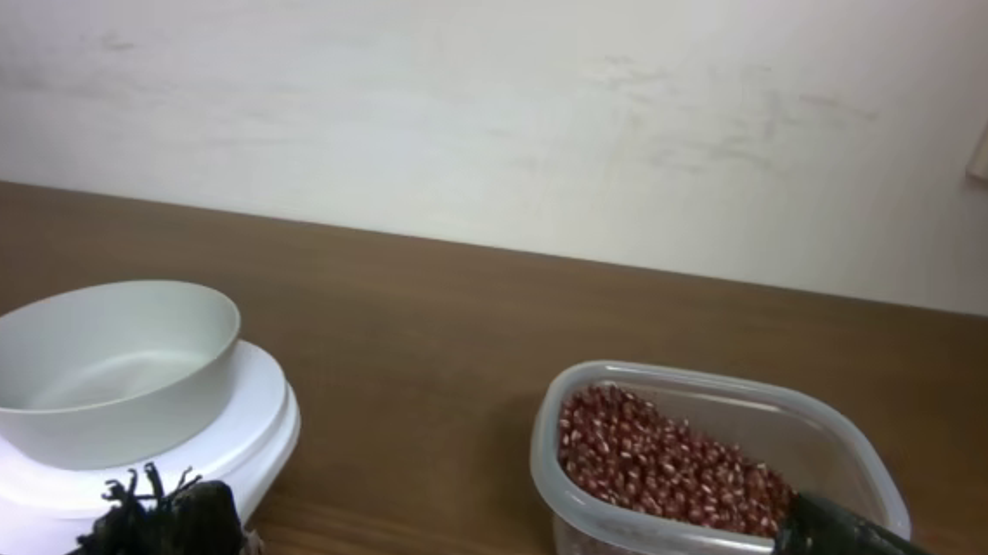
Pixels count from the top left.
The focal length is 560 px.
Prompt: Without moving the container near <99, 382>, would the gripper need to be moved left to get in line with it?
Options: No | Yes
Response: Yes

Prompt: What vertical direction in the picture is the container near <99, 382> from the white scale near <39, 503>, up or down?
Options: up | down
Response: up

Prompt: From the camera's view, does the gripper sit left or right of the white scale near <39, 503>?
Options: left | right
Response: right

